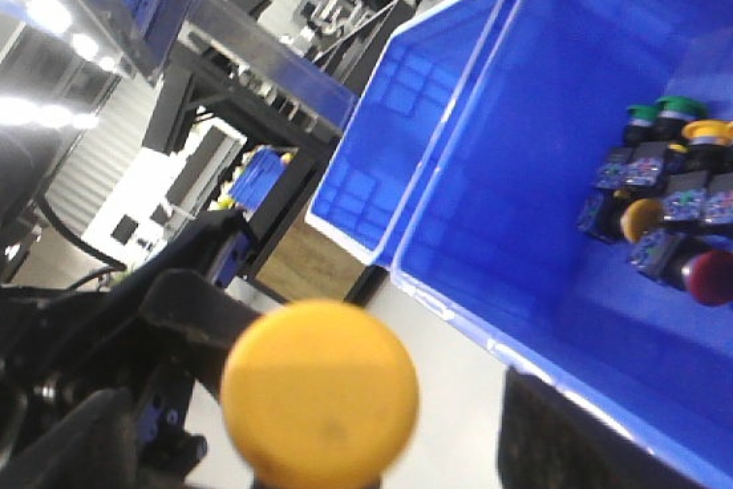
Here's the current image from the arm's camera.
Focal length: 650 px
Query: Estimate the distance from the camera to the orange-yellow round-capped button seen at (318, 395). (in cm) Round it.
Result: 12
